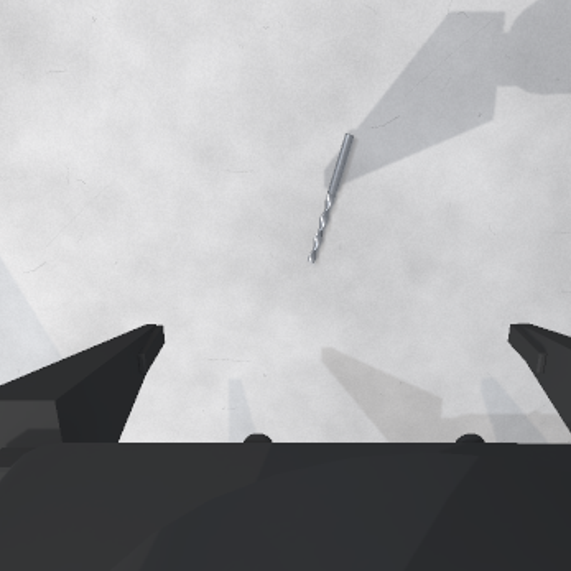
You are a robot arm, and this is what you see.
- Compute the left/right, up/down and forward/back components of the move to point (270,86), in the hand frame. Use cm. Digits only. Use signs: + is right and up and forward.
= (-2.1, +7.0, +6.4)
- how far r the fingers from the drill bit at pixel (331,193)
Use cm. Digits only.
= 6.8
